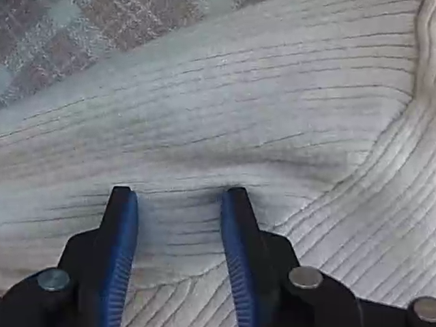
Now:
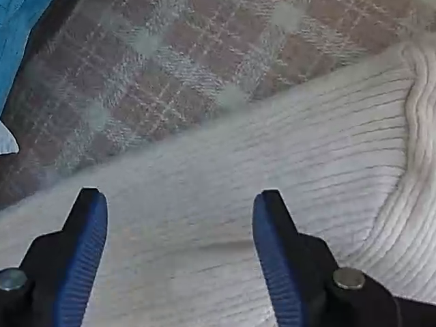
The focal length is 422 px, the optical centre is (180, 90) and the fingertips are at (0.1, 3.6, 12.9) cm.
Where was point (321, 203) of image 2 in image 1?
[313, 113]
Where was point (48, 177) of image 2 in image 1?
out of view
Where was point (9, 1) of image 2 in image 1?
out of view
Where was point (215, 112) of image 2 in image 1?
[195, 17]
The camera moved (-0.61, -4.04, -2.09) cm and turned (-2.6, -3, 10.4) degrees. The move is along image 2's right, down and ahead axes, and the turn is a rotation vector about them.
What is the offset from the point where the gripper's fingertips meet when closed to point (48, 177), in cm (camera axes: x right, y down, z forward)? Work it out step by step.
In image 1: out of view, so can't triangulate
Depth by eye: about 18.2 cm
Right of the camera: about -6.0 cm
Down from the camera: about 3.9 cm
Offset = (right, down, depth) - fingertips = (-6.0, 3.9, 18.2) - (0.1, 3.6, 12.9) = (-6.1, 0.3, 5.3) cm
Between the fingers? no
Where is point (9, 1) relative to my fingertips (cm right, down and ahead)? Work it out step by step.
In image 1: out of view, so can't triangulate
Depth by eye: about 13.7 cm
Right of the camera: about -6.0 cm
Down from the camera: about -3.1 cm
Offset = (right, down, depth) - fingertips = (-6.0, -3.1, 13.7) - (0.1, 3.6, 12.9) = (-6.1, -6.7, 0.8) cm
Between the fingers? no
